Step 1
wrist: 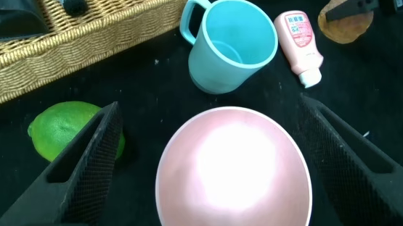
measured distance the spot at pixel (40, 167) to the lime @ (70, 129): 3.0 inches
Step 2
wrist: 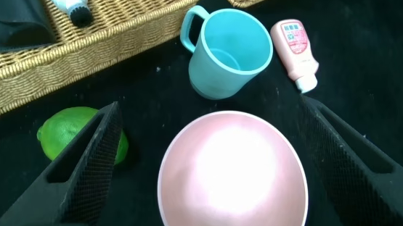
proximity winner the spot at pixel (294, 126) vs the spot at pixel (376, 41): the spot at pixel (294, 126)
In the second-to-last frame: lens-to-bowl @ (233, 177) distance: 10.9 inches
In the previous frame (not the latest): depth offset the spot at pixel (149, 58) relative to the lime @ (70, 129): 4.1 inches
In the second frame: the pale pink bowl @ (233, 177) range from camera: 11.3 inches
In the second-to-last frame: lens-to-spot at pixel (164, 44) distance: 12.3 inches
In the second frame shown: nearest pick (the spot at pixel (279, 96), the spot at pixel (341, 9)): the spot at pixel (279, 96)
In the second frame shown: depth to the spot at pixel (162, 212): 7.9 inches
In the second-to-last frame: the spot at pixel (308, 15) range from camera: 15.8 inches
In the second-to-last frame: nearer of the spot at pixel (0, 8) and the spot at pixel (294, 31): the spot at pixel (0, 8)
